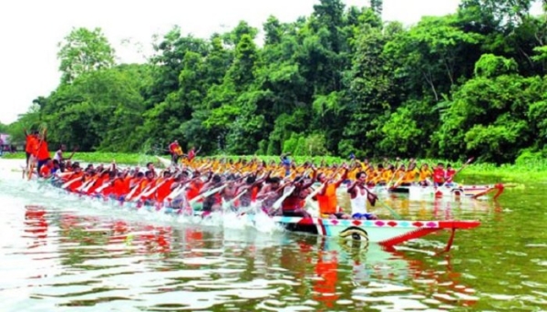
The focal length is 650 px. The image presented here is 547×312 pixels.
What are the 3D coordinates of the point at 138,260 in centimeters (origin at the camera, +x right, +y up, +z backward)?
(-212, -164, -1012)

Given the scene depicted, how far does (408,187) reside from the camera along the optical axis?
23.5m

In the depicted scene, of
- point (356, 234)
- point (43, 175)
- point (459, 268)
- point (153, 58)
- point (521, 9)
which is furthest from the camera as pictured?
point (153, 58)

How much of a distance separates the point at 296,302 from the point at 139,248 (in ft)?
15.3

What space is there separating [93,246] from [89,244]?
245 mm

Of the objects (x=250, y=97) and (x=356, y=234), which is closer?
(x=356, y=234)

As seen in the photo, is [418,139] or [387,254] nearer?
[387,254]

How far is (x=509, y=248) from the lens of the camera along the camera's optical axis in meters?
11.1

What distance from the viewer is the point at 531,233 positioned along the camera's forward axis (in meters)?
13.0

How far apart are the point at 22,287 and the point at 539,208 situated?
1401 centimetres

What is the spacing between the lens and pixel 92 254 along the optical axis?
10.6 meters

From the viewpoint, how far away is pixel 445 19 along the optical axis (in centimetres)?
3822

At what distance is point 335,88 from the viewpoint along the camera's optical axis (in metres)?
45.3

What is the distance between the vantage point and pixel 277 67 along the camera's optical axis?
45625mm

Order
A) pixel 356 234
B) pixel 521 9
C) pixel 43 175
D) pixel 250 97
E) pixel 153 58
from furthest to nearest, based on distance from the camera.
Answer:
pixel 153 58
pixel 250 97
pixel 521 9
pixel 43 175
pixel 356 234

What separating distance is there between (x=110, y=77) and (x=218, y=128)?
19.3 metres

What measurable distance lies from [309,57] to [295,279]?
118 ft

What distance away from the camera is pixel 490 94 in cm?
3406

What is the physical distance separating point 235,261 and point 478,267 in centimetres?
365

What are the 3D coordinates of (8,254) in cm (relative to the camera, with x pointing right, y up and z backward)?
(-435, -162, -1059)

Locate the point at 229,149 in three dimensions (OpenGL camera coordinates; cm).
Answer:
(-337, 52, -4922)

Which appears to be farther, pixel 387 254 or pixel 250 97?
pixel 250 97

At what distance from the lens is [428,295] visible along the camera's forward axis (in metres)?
7.82
